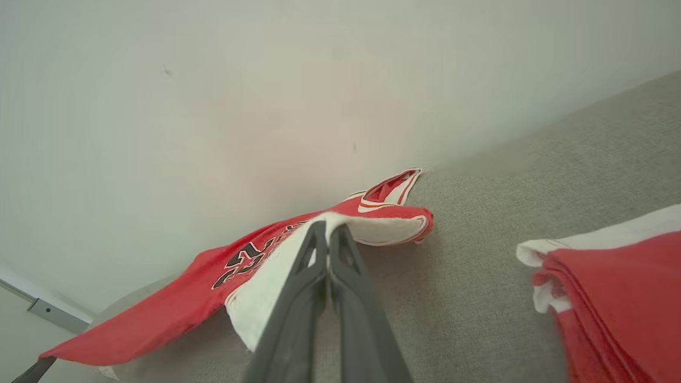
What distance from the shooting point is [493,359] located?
16.7 cm

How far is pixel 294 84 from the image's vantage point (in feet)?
1.368

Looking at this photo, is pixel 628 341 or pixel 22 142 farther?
pixel 22 142

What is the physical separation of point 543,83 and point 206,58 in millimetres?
462

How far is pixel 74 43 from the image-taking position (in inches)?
15.76

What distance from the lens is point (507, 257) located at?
0.211 m

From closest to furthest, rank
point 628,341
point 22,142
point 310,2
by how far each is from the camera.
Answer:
point 628,341
point 310,2
point 22,142

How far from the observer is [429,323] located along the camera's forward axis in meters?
0.201

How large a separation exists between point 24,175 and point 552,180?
0.898 m

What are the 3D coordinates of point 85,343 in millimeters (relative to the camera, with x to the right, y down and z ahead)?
(-263, 156, 282)

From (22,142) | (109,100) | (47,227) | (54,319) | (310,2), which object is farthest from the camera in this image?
(54,319)

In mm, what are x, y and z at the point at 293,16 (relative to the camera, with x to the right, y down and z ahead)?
(-59, -219, 365)

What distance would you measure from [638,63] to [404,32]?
1.003 ft

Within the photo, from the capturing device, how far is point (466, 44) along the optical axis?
1.206ft

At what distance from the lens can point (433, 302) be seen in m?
0.211

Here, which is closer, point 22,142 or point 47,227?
point 22,142

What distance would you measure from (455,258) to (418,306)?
0.162ft

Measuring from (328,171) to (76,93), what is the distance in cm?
42.6

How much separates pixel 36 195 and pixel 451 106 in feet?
2.790

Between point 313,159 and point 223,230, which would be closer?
point 313,159

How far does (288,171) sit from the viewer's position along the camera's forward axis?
509 millimetres

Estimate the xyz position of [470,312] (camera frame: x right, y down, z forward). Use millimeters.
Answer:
(87, 82, 194)

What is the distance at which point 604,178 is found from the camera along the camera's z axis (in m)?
0.225
